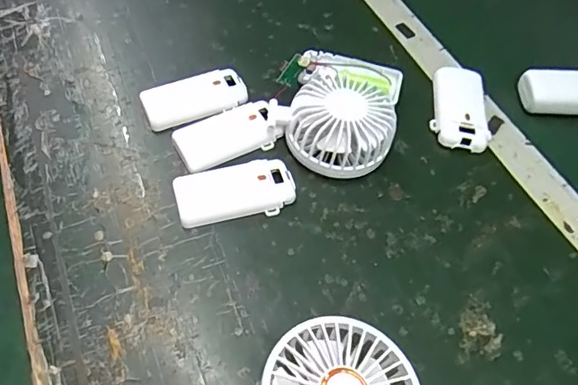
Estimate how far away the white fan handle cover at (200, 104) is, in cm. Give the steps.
Opposite edges: (145, 113), (244, 83)
Real size ≈ 9.3 cm
Apparent size = √((244 - 145)² + (113 - 83)²) = 103 px
Focal length ≈ 480 px
Depth = focal length × real size / apparent size = 480 × 9.3 / 103 = 43.3 cm
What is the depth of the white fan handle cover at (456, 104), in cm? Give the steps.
Opposite edges: (460, 67), (460, 148)
Real size ≈ 7.4 cm
Apparent size = 148 - 67 = 81 px
Depth = focal length × real size / apparent size = 480 × 7.4 / 81 = 43.9 cm
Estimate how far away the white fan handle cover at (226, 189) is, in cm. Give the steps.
Opposite edges: (177, 207), (294, 181)
Real size ≈ 9.4 cm
Apparent size = √((294 - 177)² + (207 - 181)²) = 120 px
Depth = focal length × real size / apparent size = 480 × 9.4 / 120 = 37.6 cm
